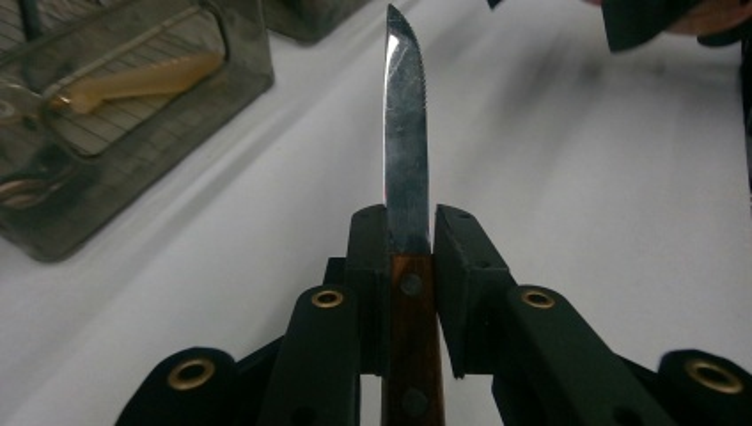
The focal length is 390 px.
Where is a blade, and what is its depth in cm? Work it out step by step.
Position in the image: (405, 144)
Edges: (386, 130), (425, 129)
Span in pixels = sqrt((425 - 386)^2 + (130 - 129)^2) = 39 px
Real span: about 1.1 cm
Depth = focal length * real span / span in pixels = 390 * 1.1 / 39 = 11.0 cm
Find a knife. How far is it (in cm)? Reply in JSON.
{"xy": [410, 386], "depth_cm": 7.6}
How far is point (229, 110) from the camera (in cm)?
20.7
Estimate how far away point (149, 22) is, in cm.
14.5
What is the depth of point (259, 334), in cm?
14.6
